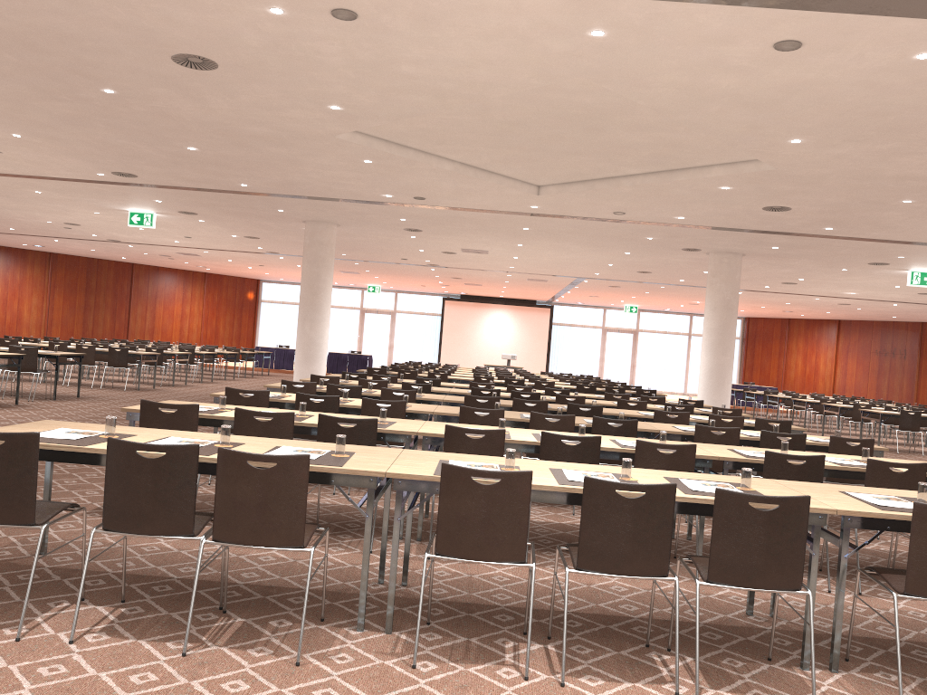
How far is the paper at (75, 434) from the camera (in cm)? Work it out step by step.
Edge pixels: (40, 432), (100, 435)
Real span ≈ 33.9 cm
Span in the image = sqrt((100 - 40)^2 + (435 - 432)^2) = 60 px
Focal length ≈ 800 px
Depth = focal length * real span / span in the image = 800 * 33.9 / 60 = 452.0 cm
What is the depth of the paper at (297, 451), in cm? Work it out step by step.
Edge pixels: (266, 452), (329, 452)
Real span ≈ 35.0 cm
Span in the image = 329 - 266 = 63 px
Depth = focal length * real span / span in the image = 800 * 35.0 / 63 = 444.4 cm
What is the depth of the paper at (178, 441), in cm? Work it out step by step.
Edge pixels: (148, 441), (211, 443)
Real span ≈ 35.3 cm
Span in the image = sqrt((211 - 148)^2 + (443 - 441)^2) = 63 px
Depth = focal length * real span / span in the image = 800 * 35.3 / 63 = 448.3 cm
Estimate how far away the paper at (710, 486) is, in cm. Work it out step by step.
Edge pixels: (684, 485), (741, 490)
Real span ≈ 31.3 cm
Span in the image = sqrt((741 - 684)^2 + (490 - 485)^2) = 57 px
Depth = focal length * real span / span in the image = 800 * 31.3 / 57 = 439.3 cm
